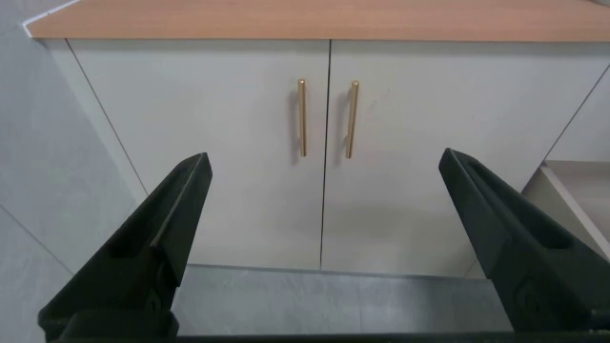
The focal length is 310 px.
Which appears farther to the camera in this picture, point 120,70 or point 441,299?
point 441,299

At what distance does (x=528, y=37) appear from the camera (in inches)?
16.23

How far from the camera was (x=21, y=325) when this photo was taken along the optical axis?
46.1 centimetres

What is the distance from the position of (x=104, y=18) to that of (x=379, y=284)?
93.0cm

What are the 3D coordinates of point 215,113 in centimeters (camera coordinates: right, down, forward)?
(-14.7, -11.1, 53.9)

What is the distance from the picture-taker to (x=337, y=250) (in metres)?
0.811

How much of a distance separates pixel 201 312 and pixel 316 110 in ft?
2.385

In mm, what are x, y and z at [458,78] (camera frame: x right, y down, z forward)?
(237, -149, 461)

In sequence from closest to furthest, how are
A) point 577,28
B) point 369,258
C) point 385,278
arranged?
point 577,28 → point 369,258 → point 385,278

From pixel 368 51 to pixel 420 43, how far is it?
0.237 feet

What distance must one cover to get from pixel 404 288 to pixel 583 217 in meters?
0.554

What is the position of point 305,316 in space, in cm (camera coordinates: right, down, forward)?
(1.3, 40.4, 90.6)

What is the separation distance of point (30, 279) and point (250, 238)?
1.411ft

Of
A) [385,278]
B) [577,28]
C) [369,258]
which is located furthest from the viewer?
[385,278]

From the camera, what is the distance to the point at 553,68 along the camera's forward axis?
438 millimetres

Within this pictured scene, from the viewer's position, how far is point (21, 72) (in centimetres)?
45.2

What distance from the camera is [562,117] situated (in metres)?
0.494

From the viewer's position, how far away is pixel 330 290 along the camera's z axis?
3.136 feet

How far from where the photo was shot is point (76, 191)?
0.557m

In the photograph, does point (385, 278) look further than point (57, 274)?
Yes

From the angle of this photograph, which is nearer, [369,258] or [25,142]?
[25,142]

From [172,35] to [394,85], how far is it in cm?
33.4

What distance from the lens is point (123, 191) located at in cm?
67.7
